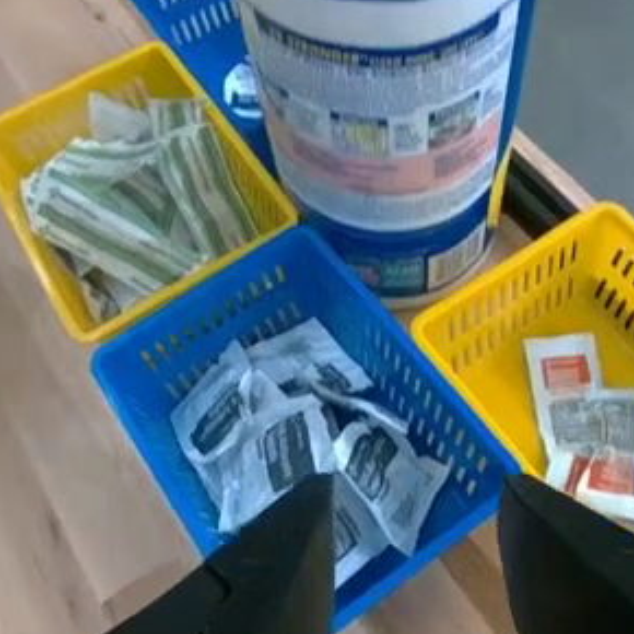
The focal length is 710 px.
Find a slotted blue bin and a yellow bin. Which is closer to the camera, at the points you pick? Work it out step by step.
Slotted blue bin: pixel (289, 283), depth: about 33.3 cm
Yellow bin: pixel (31, 130), depth: about 37.0 cm
Comparison: 33.3 < 37.0
Closer to the camera: slotted blue bin
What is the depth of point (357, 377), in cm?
33.3
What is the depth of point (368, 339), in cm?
31.3
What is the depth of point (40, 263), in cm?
31.8
